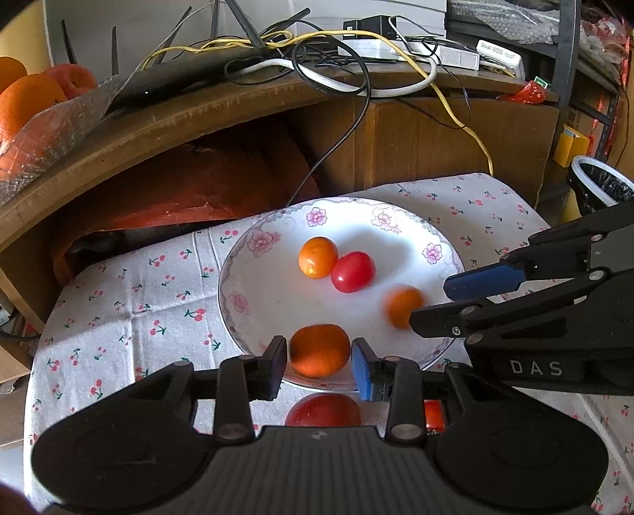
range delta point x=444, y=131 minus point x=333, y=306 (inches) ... 3.0
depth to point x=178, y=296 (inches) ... 9.4
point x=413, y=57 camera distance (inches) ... 11.6
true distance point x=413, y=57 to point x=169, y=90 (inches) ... 11.9
